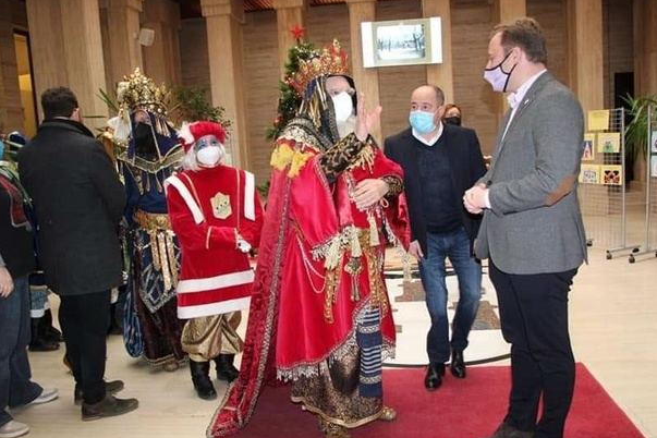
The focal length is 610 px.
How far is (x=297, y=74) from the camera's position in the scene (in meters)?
2.94

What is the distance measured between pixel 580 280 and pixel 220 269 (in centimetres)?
372

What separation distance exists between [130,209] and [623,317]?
3.62 metres

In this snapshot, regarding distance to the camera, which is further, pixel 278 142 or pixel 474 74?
pixel 474 74

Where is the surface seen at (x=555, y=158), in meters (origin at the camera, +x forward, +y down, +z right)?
(2.19, -0.22, 0.81)

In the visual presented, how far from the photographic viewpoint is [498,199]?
89.7 inches

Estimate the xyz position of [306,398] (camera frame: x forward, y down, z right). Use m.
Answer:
(2.98, 0.87, -0.11)

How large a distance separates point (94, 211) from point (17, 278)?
1.86 feet

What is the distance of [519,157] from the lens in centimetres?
236

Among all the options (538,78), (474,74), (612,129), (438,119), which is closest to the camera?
(538,78)

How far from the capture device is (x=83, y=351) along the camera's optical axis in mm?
3234

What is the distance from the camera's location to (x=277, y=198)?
2847mm

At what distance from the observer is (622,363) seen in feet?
11.9

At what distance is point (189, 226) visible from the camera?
11.1ft

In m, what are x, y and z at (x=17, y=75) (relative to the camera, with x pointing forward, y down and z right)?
(10.69, -2.46, -5.33)

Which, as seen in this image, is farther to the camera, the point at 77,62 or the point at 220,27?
the point at 220,27

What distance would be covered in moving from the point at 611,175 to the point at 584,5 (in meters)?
3.81

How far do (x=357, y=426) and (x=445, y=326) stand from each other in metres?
0.80

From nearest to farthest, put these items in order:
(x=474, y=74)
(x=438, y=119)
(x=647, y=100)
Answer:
(x=438, y=119) < (x=647, y=100) < (x=474, y=74)

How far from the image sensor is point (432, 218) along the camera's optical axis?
135 inches

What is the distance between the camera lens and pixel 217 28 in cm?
1008

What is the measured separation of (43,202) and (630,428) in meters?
3.04

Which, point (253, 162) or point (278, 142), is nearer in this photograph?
point (278, 142)
